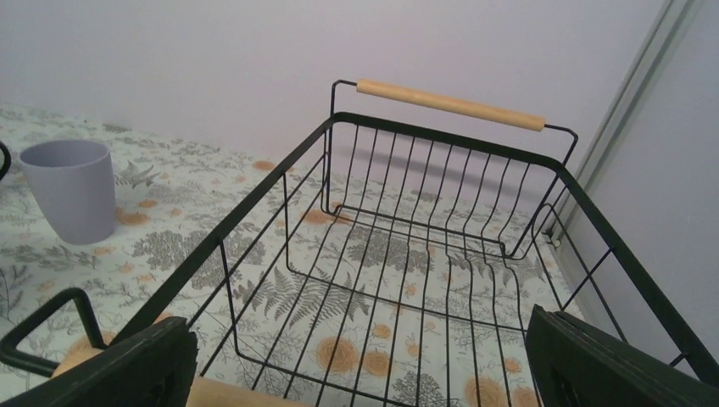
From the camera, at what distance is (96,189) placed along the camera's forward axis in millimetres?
395

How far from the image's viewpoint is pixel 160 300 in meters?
0.191

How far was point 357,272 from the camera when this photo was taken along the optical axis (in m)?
0.459

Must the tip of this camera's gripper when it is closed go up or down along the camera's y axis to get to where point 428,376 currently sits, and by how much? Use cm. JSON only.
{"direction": "down", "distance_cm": 12.9}

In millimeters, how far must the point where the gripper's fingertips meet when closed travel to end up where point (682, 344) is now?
252

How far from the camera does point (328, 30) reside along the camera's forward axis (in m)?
0.562

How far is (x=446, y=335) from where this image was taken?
39.5cm

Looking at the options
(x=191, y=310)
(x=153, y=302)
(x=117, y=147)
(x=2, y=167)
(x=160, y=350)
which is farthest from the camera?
(x=117, y=147)

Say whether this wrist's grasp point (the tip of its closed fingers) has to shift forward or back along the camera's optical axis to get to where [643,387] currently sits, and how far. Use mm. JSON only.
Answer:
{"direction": "back", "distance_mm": 35}

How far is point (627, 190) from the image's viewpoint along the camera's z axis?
50.1 cm

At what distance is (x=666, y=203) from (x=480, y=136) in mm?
270

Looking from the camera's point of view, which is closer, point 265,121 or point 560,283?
point 560,283

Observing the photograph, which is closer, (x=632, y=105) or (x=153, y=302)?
(x=153, y=302)

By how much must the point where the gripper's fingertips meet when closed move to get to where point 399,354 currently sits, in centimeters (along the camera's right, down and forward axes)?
(3.7, 11.5, 26.9)

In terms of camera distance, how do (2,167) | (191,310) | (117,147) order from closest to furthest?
(191,310)
(2,167)
(117,147)

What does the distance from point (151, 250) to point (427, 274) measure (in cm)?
34.3

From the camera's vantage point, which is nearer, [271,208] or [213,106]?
[271,208]

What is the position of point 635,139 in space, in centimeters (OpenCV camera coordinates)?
(38.9, -9.5, 51.1)

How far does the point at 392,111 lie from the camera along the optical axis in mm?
613

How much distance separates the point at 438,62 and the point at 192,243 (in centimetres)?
44.2

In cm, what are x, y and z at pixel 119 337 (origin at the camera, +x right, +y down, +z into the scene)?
(-10.8, 5.8, 16.1)

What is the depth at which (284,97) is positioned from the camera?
24.76 inches

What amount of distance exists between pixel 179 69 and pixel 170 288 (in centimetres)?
55.9

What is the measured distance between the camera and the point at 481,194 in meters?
0.668

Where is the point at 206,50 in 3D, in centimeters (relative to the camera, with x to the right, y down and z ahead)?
(-25.9, -26.2, 60.6)

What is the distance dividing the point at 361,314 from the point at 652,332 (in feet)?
1.074

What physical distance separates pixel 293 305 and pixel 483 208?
410mm
